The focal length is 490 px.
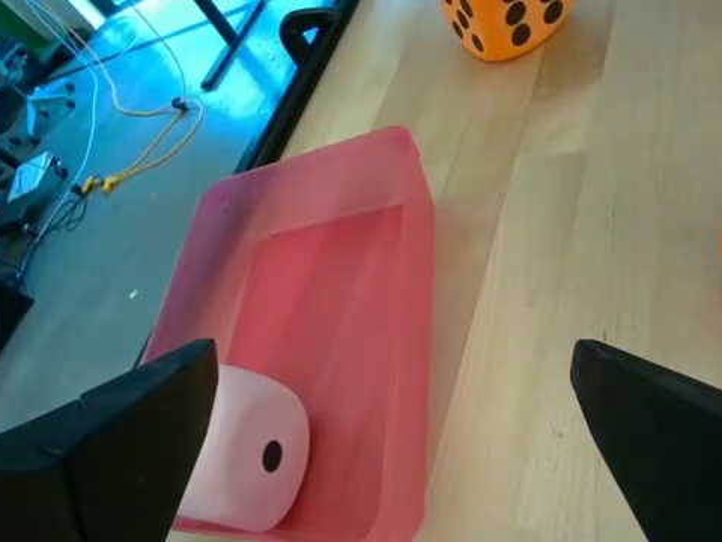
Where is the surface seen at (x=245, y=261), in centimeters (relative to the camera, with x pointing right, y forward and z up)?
(-10.2, 42.5, 0.8)

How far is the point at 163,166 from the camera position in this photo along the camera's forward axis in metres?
2.442

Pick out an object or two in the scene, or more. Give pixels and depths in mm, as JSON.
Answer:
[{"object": "pink die", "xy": [242, 452], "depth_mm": 251}]

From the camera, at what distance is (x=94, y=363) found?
6.066 feet

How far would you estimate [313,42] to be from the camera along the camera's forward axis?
58.1cm

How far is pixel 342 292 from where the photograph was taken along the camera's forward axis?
0.372m

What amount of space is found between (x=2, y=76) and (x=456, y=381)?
4.023 meters

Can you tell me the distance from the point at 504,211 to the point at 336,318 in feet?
0.469

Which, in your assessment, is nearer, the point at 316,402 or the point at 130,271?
the point at 316,402

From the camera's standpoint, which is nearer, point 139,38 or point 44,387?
point 44,387

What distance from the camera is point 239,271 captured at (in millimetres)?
417

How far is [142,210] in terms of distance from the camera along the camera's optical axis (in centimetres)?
230.2

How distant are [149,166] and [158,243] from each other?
2.124 feet

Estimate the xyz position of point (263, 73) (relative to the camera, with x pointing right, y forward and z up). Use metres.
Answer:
(-0.514, 2.547, 1.041)

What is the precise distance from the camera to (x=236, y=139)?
2.254 m

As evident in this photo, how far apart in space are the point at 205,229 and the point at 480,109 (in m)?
0.249

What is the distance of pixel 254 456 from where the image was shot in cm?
25.6
